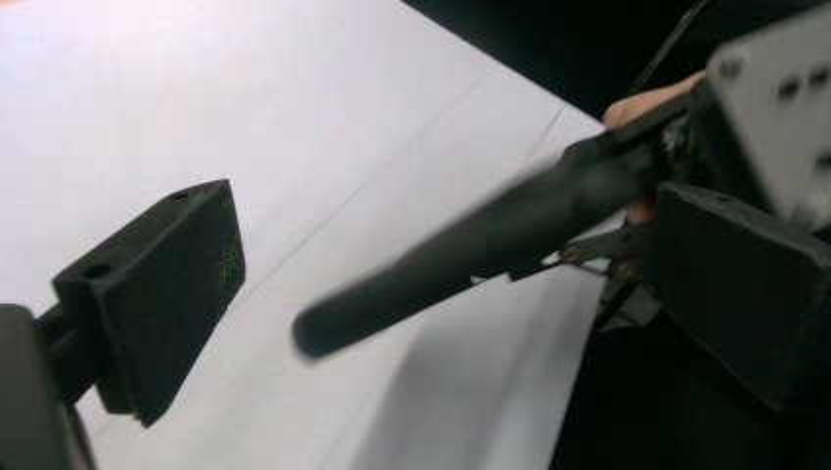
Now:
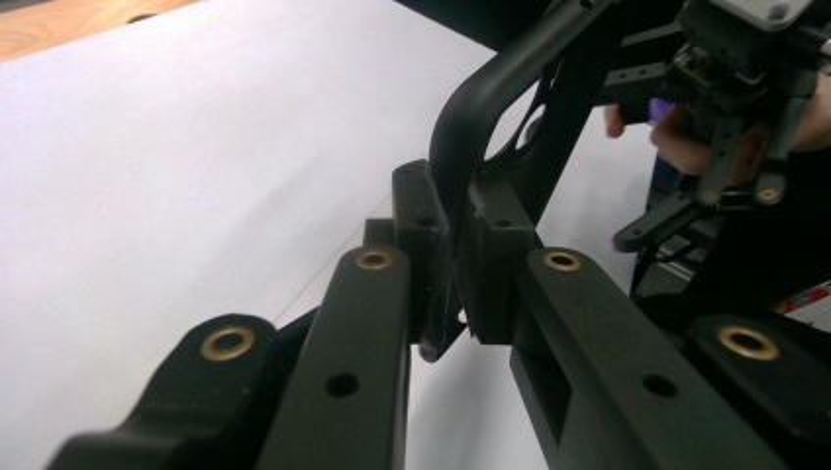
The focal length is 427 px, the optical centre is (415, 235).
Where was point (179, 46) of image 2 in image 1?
[127, 20]
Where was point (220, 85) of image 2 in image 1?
[168, 68]
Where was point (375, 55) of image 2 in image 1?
[348, 45]
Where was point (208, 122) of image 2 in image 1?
[148, 111]
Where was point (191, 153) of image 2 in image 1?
[123, 146]
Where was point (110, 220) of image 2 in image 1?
[14, 220]
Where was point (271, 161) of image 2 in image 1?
[214, 160]
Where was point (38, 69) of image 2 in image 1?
out of view
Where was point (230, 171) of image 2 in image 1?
[165, 169]
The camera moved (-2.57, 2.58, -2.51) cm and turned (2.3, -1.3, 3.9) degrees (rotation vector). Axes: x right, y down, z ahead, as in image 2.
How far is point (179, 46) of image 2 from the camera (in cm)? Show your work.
In image 1: (127, 20)
Lens distortion: small
Corrected for the turn = (127, 20) rotated by (-2.3, 1.3, -3.9) degrees = (133, 63)
Parallax in x = 133 - 179 = -46 px
Pixels from centre = 133 - 415 = -282 px
Depth = (focal length × move right - pixels from centre × move ahead) / parallax = (427 × (-2.57) - (-282) × (-2.51)) / (-46) = (-1097.39 - 707.82) / (-46) = -1805.21 / (-46) = 39.2 cm
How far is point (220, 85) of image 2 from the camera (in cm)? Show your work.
In image 1: (168, 68)
Lens distortion: small
Corrected for the turn = (168, 68) rotated by (-2.3, 1.3, -3.9) degrees = (174, 106)
Parallax in x = 174 - 220 = -46 px
Pixels from centre = 174 - 415 = -241 px
Depth = (focal length × move right - pixels from centre × move ahead) / parallax = (427 × (-2.57) - (-241) × (-2.51)) / (-46) = (-1097.39 - 604.91) / (-46) = -1702.3 / (-46) = 37.0 cm
